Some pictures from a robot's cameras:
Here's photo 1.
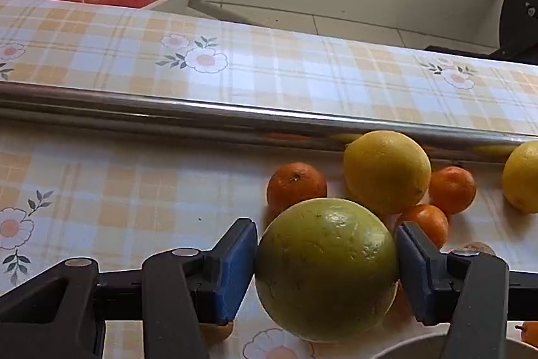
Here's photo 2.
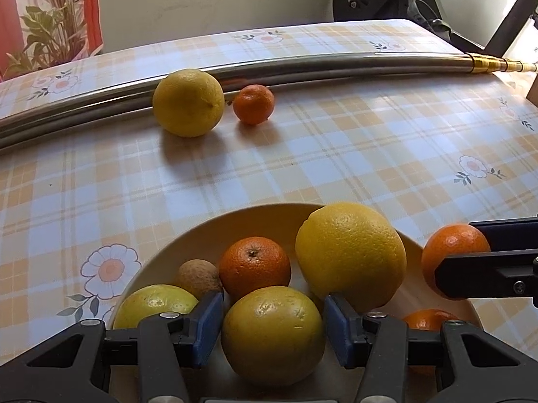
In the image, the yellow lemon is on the left.
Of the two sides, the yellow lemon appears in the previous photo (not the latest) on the right.
